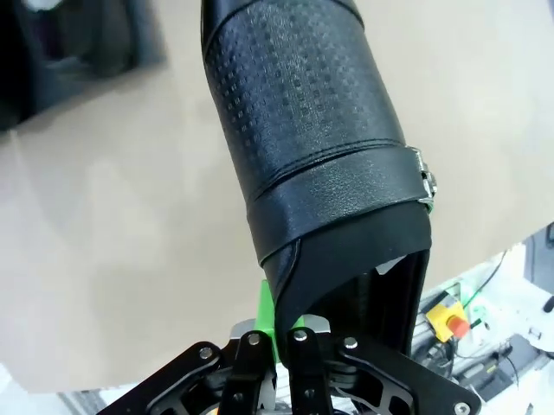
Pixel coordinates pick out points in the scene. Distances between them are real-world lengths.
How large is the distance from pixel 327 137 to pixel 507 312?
2.222 feet

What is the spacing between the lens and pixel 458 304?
56.3cm

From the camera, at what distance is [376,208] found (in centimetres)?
9.9

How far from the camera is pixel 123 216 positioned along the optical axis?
1.098ft

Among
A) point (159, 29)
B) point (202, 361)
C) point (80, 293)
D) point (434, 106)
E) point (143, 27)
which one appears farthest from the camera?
point (434, 106)

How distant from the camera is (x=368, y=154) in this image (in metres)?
0.101

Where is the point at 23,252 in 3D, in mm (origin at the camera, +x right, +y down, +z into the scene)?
(-338, 54, 316)

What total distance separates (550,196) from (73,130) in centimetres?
80.0

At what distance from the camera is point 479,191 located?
41.7 cm

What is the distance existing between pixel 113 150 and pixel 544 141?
0.696m

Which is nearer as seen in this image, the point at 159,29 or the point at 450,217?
the point at 159,29

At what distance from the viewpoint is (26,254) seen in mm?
318

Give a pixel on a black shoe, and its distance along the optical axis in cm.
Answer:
(308, 146), 10.3 cm

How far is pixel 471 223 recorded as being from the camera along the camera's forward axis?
1.401ft

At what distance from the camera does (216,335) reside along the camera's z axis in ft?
1.274

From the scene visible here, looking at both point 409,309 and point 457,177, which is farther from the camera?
point 457,177

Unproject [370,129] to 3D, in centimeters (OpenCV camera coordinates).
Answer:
(3.2, -2.9, 10.4)

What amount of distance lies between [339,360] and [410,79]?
1.230ft
